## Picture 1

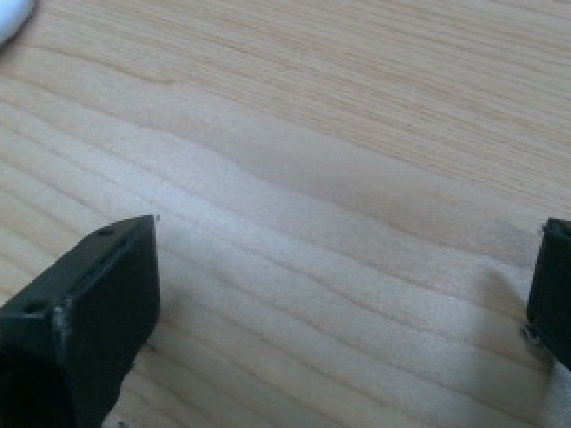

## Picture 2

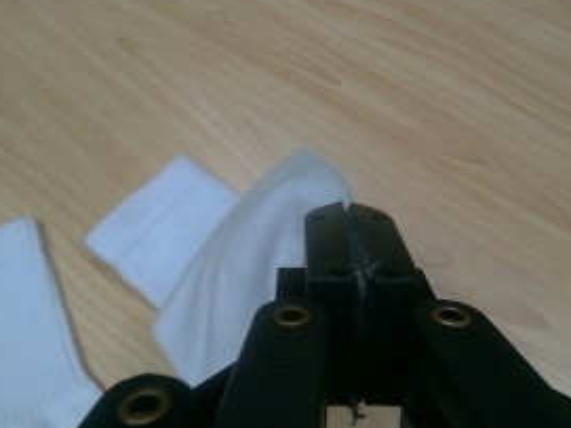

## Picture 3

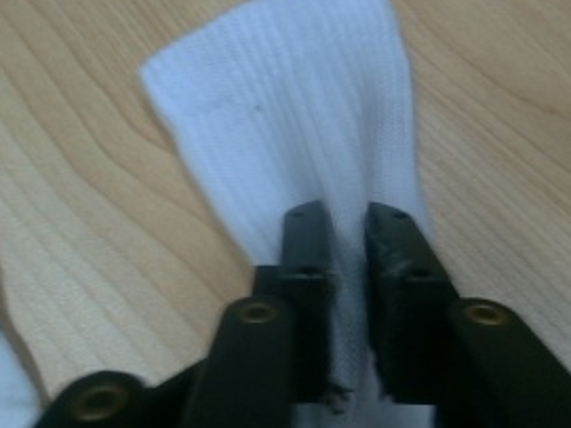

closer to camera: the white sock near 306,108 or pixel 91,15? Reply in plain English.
Between pixel 91,15 and the white sock near 306,108, the nearer to the camera turns out to be the white sock near 306,108.
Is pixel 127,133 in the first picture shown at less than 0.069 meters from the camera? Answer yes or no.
no
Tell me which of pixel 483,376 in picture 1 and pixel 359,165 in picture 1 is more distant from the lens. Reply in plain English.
Between pixel 483,376 in picture 1 and pixel 359,165 in picture 1, the more distant from the lens is pixel 359,165 in picture 1.
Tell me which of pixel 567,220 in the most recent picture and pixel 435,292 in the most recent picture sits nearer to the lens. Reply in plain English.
In the comparison between pixel 567,220 in the most recent picture and pixel 435,292 in the most recent picture, the closer to the camera is pixel 435,292 in the most recent picture.
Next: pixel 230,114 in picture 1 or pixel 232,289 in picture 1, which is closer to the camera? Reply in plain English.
Of pixel 232,289 in picture 1 and pixel 230,114 in picture 1, the one nearer the lens is pixel 232,289 in picture 1.
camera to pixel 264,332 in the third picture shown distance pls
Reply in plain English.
As far as I can tell, pixel 264,332 in the third picture shown is 0.066 meters from the camera.
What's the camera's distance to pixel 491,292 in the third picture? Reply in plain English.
The distance from the camera to pixel 491,292 in the third picture is 0.110 meters.
